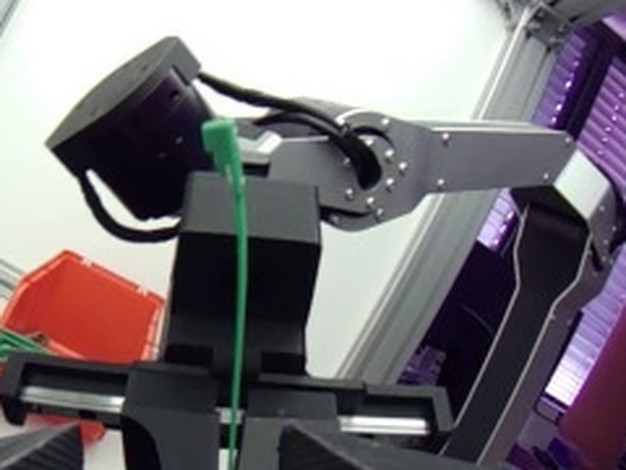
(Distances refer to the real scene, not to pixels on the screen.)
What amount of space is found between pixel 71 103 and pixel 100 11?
0.466ft

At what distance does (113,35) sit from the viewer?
0.780 metres

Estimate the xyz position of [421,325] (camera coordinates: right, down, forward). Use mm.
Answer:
(160, 127, 847)

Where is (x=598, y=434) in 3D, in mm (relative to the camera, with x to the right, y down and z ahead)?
(1175, 744, 2073)

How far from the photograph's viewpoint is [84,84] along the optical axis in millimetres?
781

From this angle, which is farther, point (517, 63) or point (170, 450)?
point (517, 63)

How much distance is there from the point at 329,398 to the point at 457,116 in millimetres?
740

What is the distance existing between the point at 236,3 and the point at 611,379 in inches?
81.19

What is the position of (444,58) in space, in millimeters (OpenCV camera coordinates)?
(206, -262, 854)

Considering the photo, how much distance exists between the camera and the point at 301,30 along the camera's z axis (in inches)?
32.24

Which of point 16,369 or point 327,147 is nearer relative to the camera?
point 16,369

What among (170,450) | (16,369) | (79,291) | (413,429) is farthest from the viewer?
(79,291)

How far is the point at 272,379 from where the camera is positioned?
0.192m

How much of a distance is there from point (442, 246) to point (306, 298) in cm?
67.6

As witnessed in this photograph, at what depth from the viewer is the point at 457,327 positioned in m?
1.243

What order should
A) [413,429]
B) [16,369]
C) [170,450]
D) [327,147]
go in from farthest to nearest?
[327,147], [413,429], [16,369], [170,450]

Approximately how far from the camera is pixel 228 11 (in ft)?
2.628

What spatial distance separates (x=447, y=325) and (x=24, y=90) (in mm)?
1020

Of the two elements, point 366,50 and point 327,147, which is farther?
point 366,50

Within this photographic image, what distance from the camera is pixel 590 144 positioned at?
2665mm

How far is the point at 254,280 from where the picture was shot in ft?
0.594

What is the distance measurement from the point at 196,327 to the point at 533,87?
79.2 cm

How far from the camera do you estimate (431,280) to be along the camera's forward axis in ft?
2.762
